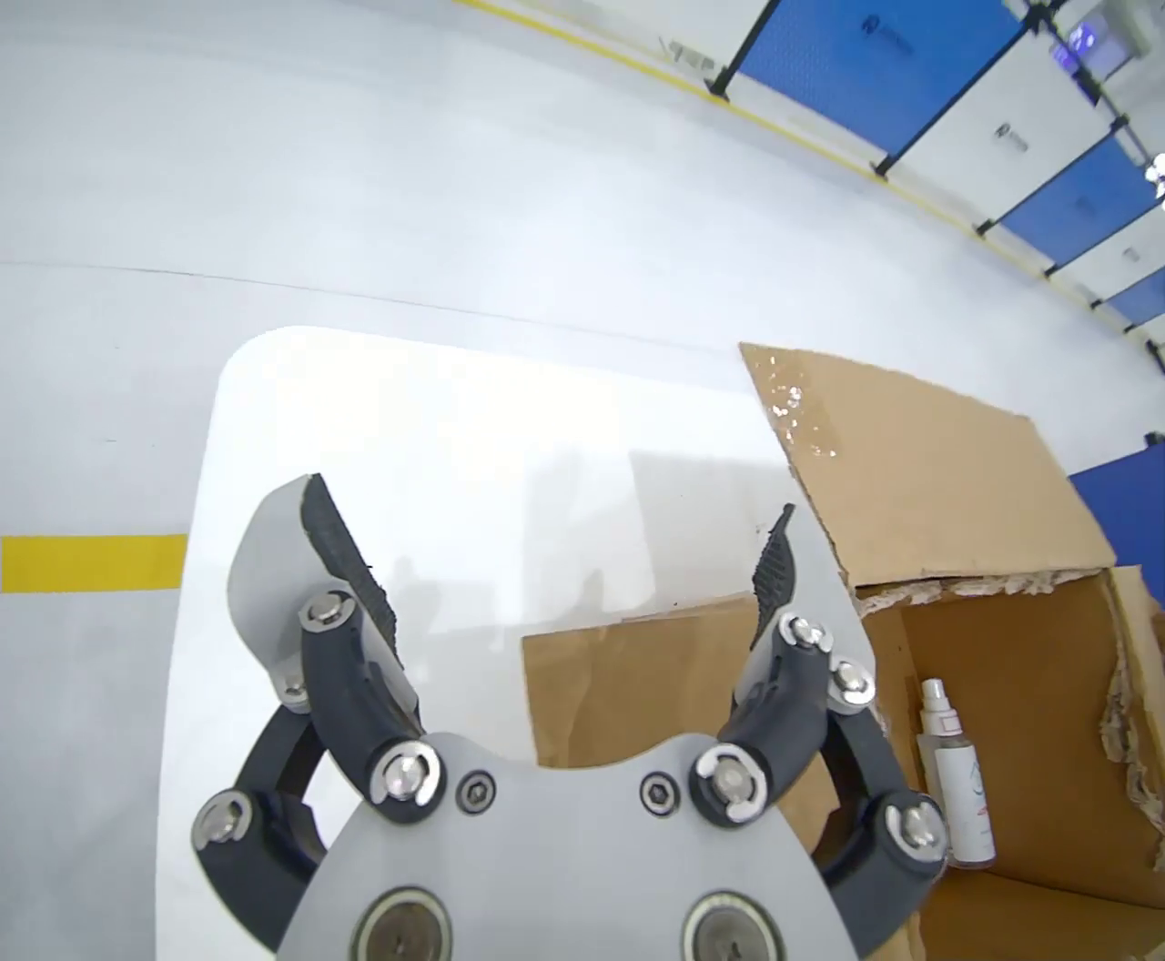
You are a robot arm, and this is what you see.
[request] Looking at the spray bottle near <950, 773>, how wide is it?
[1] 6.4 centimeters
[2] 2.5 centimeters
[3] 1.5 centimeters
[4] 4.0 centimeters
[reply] 4
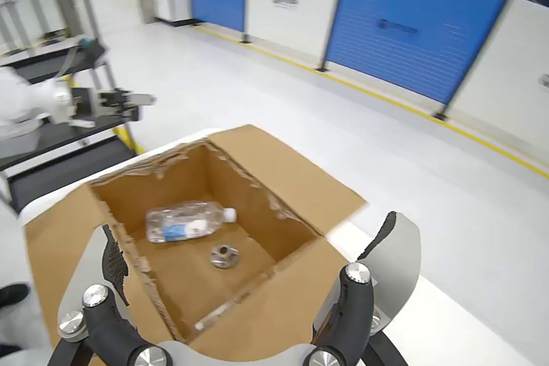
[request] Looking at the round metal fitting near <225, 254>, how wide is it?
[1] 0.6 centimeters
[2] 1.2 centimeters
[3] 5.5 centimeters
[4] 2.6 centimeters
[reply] 3
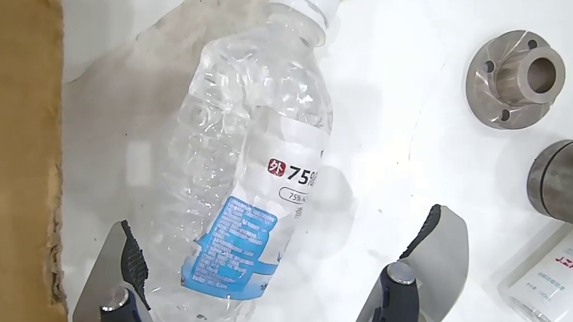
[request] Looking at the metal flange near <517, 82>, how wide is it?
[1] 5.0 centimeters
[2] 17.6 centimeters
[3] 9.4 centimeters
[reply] 1
